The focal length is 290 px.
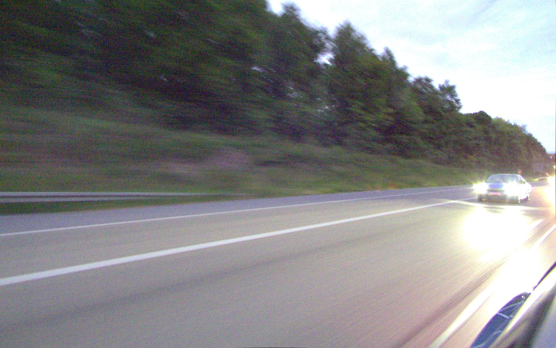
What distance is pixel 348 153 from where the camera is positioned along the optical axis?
90.7ft

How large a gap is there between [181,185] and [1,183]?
635 centimetres

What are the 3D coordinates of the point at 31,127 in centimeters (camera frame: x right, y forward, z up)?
(-1094, 1296, 189)

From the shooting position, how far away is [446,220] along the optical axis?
8.62 metres

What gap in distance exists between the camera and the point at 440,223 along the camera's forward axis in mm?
8172

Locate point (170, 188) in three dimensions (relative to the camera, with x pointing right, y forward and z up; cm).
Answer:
(-493, 1364, -82)

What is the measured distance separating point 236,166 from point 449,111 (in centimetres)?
5314

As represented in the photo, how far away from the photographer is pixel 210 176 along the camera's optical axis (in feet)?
51.8

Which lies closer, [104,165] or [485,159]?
[104,165]

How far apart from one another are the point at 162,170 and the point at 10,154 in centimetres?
569

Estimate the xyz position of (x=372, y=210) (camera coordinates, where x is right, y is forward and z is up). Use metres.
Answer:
(3.66, 10.67, -1.42)

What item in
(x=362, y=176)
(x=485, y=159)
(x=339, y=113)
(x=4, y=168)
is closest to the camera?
(x=4, y=168)

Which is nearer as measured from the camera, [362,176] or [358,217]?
[358,217]

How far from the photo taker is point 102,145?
13543 mm

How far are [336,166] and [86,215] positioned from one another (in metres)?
18.1

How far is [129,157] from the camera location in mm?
13929

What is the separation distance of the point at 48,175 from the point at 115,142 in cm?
334

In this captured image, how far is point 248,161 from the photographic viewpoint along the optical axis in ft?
61.3

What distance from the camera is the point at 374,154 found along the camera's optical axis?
33556mm

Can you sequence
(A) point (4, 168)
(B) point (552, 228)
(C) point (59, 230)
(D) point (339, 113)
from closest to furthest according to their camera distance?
(C) point (59, 230), (B) point (552, 228), (A) point (4, 168), (D) point (339, 113)

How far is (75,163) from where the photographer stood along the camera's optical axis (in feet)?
40.6

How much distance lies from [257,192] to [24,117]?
10.9 meters

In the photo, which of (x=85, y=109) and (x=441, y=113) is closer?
(x=85, y=109)
